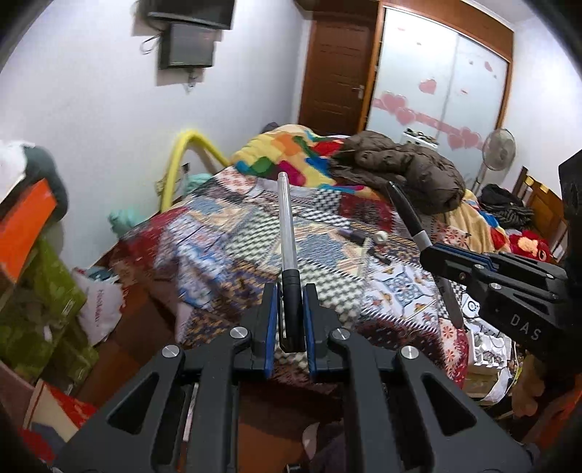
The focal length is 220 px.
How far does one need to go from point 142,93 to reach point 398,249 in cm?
134.0

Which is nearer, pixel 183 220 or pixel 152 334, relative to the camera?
pixel 183 220

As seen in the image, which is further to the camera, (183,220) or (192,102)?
(192,102)

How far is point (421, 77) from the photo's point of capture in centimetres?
151.5

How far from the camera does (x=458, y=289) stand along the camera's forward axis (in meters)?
0.576

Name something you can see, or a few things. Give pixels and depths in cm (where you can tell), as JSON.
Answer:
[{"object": "bed", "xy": [254, 233], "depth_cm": 59.1}, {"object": "clear pen", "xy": [286, 226]}, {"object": "bright blanket", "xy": [287, 153], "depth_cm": 91.8}, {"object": "brown jacket", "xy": [404, 170], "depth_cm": 67.7}, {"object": "wooden door", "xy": [336, 73], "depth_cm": 227.9}]

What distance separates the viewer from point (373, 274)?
516 mm

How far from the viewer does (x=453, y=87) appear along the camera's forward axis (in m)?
1.423

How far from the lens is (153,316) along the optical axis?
789 mm

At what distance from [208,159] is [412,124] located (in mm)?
1973

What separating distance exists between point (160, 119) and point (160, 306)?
995mm

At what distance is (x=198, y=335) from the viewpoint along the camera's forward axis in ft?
1.450

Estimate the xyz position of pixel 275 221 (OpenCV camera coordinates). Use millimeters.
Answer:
(-46, -39, 649)

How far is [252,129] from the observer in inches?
79.33

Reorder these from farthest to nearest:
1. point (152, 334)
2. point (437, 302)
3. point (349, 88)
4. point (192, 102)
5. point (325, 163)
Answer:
point (349, 88) > point (192, 102) > point (325, 163) > point (152, 334) > point (437, 302)

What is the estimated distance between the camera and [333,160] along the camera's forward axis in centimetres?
90.8

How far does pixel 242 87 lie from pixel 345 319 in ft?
6.175

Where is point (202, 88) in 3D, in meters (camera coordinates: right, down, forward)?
(-0.595, -0.976, 1.178)
